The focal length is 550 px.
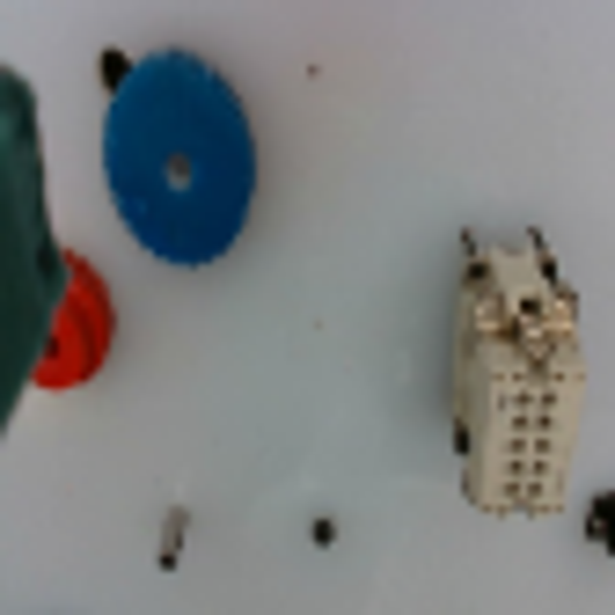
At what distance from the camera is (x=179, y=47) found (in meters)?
0.310

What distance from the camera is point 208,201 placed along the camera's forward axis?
32.8cm

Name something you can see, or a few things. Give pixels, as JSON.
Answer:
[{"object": "blue gear", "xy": [172, 164]}, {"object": "red gear", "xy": [84, 340]}]

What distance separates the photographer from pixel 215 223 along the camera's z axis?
33.3cm

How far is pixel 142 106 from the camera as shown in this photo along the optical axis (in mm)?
309

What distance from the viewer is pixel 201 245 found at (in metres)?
0.338

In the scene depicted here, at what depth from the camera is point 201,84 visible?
30.2 centimetres

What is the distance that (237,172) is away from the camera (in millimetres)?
321

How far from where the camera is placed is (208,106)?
0.307 meters
